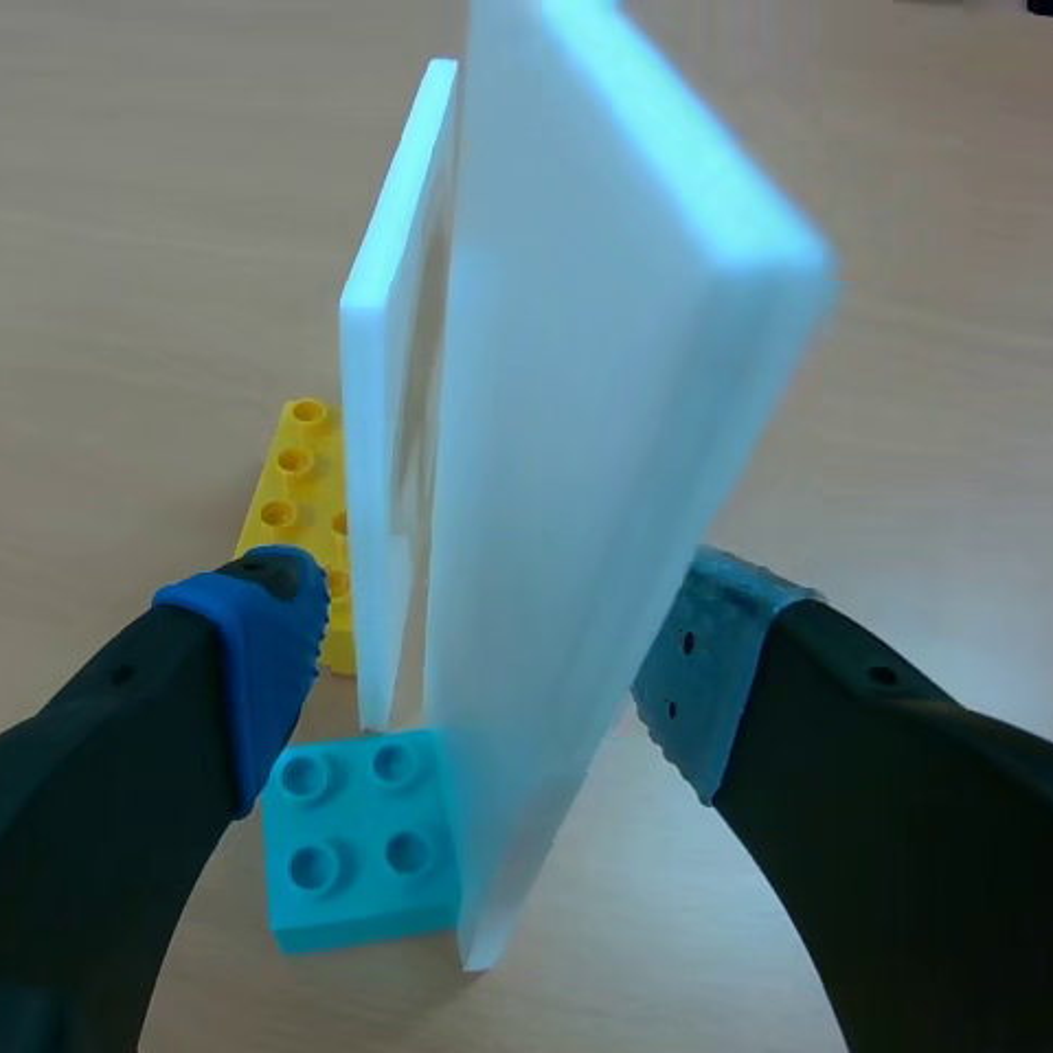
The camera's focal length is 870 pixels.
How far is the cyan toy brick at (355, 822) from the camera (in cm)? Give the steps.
Actual size ≈ 3.5 cm
Opposite edges: (345, 740), (370, 942)
Apparent size = √((370 - 345)² + (942 - 740)²) = 204 px
Distance from the camera = focal length · actual size / apparent size = 870 · 3.5 / 204 = 14.9 cm
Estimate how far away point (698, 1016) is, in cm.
15.2
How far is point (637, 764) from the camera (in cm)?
18.1
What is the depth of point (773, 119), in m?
0.354
